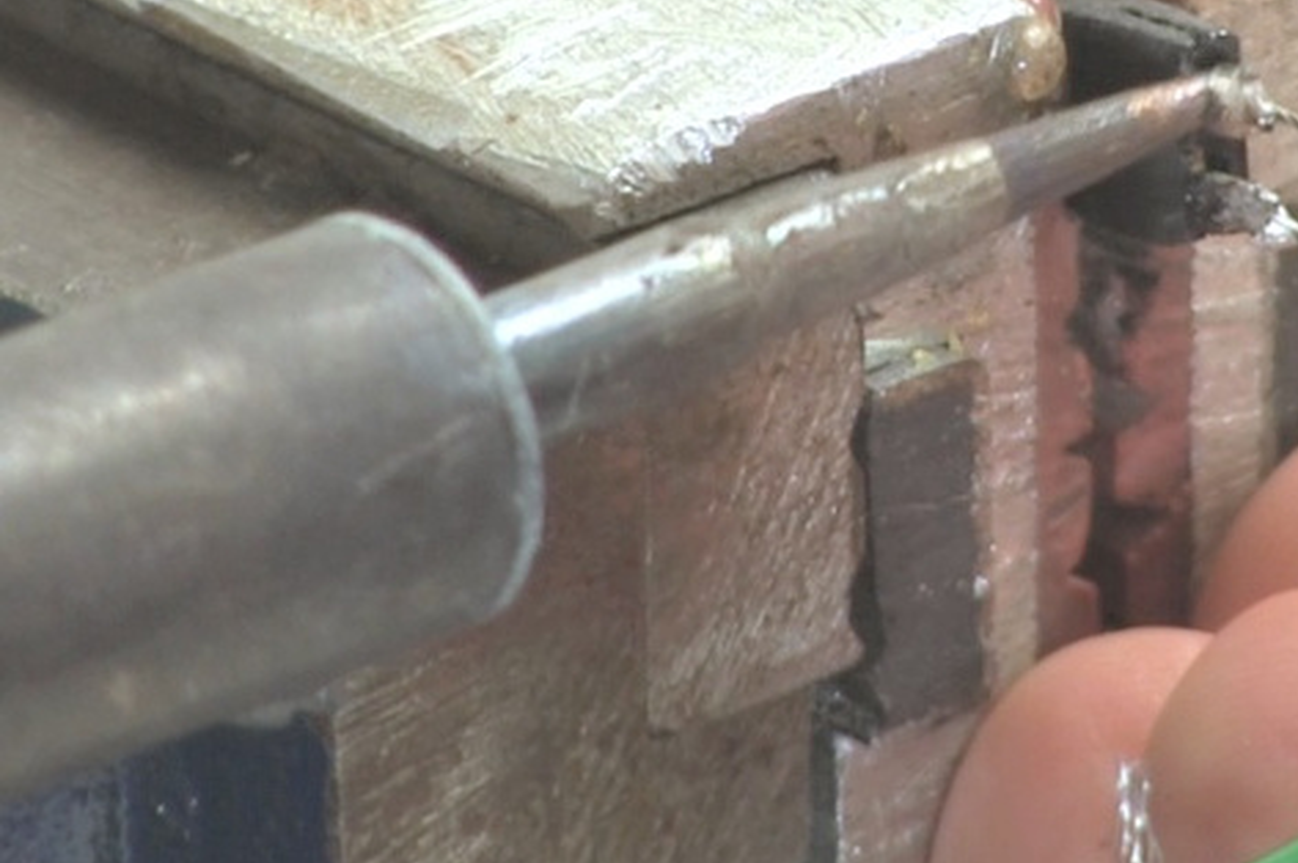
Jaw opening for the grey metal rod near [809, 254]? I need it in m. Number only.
0.005
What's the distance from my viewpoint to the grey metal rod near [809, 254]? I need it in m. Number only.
0.172
